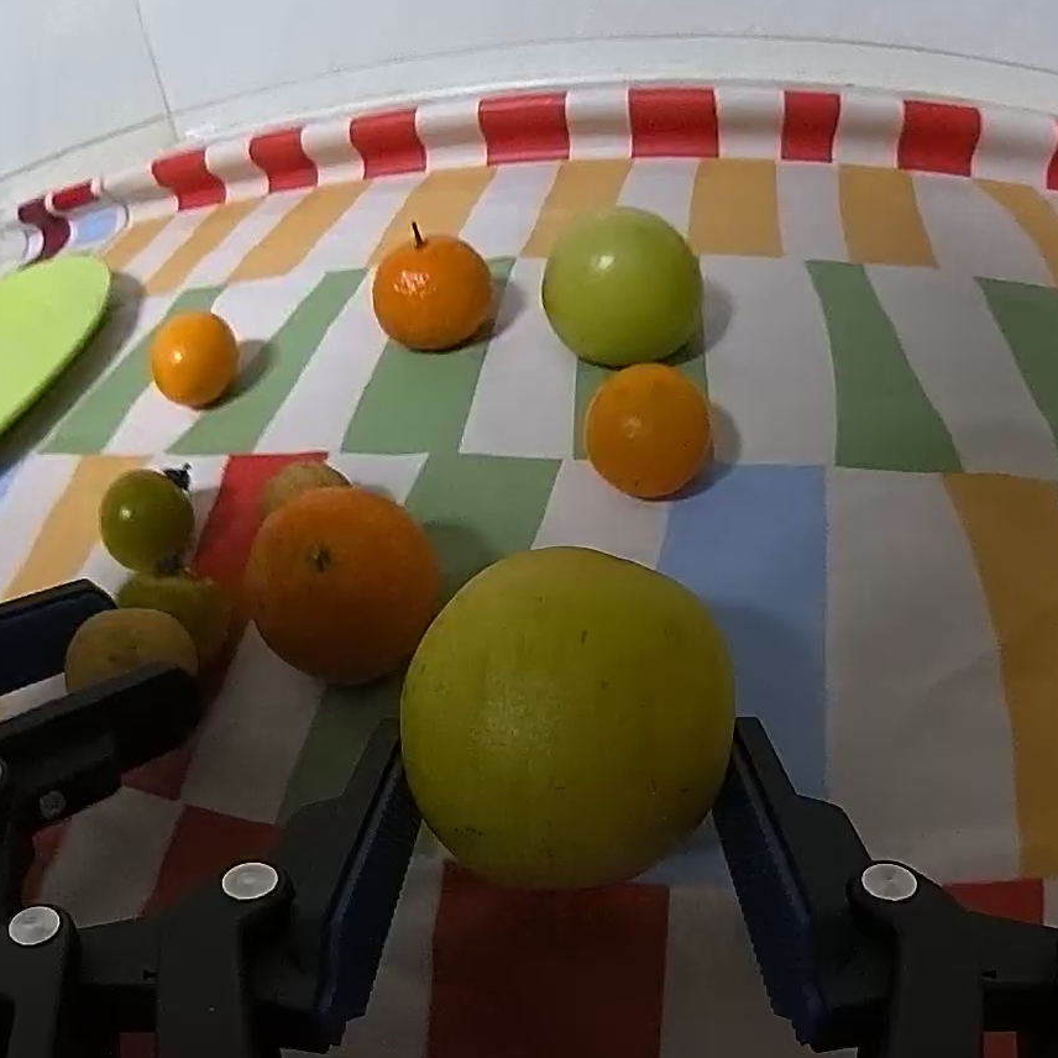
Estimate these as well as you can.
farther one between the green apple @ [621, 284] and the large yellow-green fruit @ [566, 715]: green apple
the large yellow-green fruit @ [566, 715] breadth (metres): 0.044
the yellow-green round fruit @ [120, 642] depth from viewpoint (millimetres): 126
